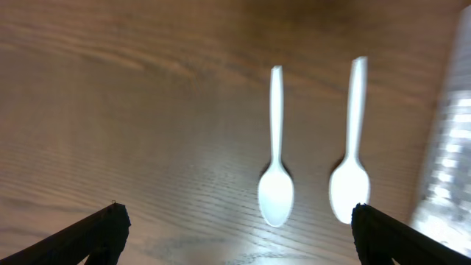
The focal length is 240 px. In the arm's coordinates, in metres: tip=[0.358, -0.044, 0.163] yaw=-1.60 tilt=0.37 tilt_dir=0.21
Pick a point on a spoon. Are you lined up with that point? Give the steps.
Spoon: at (275, 185)
Going straight down, the gripper lands at: (250, 148)
Offset right in the picture ≈ 0.028 m
Offset up in the picture ≈ -0.040 m
Picture right, in the arm's axes = (cos(yaw), sin(yaw)) = (cos(-1.60), sin(-1.60)) = (-0.029, -1.000)
Picture up, in the arm's axes = (-sin(yaw), cos(yaw)) = (1.000, -0.029)
Move = offset right × picture right + offset up × picture up = 0.028 × (-0.029, -1.000) + (-0.040) × (1.000, -0.029) = (-0.041, -0.027) m
New position = tip + move = (0.358, -0.044) + (-0.041, -0.027) = (0.317, -0.071) m
Distance to move = √((-0.041)² + (-0.027)²) = 0.049 m
Lined up (within 0.02 m)? 0.049 ≥ 0.02, so no
